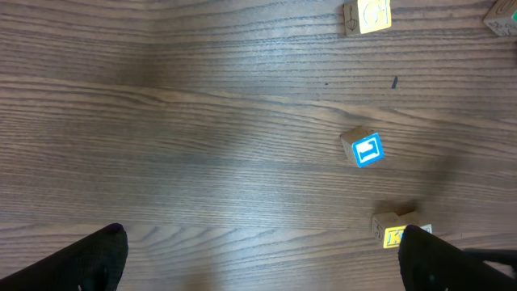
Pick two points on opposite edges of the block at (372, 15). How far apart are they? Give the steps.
Actual size ~ 4.1 cm
Endpoints: (344, 18), (390, 14)
Size in the image = sqrt((390 - 344)**2 + (18 - 14)**2) = 46 px
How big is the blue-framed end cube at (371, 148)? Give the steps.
Actual size ~ 3.1 cm
Endpoints: (355, 156), (381, 144)
Size in the image = sqrt((381 - 355)**2 + (156 - 144)**2) = 29 px
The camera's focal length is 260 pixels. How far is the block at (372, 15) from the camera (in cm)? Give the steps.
Depth = focal length * actual size / size in the image = 260 * 4.1 / 46 = 23.2 cm
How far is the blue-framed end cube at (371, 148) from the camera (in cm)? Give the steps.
Depth = focal length * actual size / size in the image = 260 * 3.1 / 29 = 27.8 cm
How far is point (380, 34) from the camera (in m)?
0.269
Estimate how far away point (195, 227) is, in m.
0.316
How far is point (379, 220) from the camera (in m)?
0.330
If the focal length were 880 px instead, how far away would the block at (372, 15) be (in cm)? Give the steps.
Depth = focal length * actual size / size in the image = 880 * 4.1 / 46 = 78.4 cm
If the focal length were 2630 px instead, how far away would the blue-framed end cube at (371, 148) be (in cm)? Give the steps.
Depth = focal length * actual size / size in the image = 2630 * 3.1 / 29 = 281.1 cm
